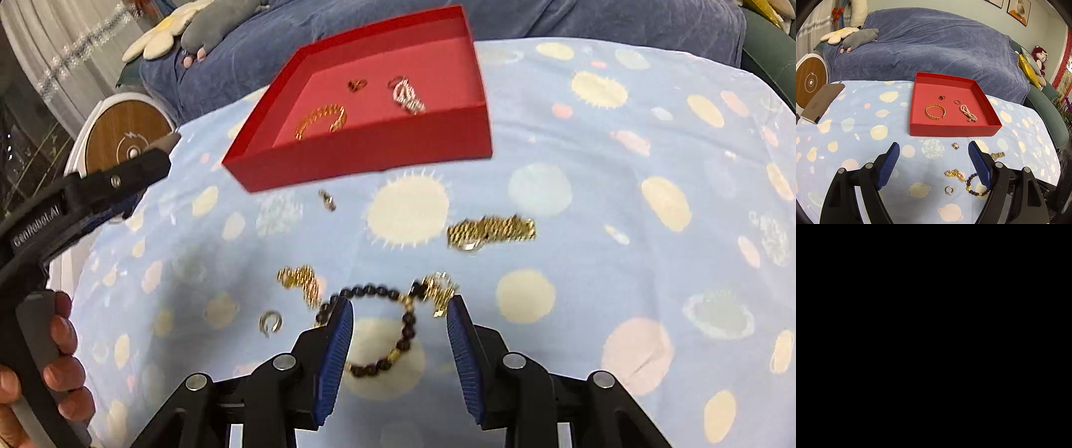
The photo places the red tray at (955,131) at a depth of 243 millimeters.
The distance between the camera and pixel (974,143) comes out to 101 millimeters.
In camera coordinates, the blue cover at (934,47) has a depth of 859 millimeters.
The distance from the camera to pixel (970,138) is 268 millimeters.
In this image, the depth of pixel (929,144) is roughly 238 millimeters.
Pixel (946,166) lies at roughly 207 millimeters from the camera.
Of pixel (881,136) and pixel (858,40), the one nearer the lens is pixel (881,136).
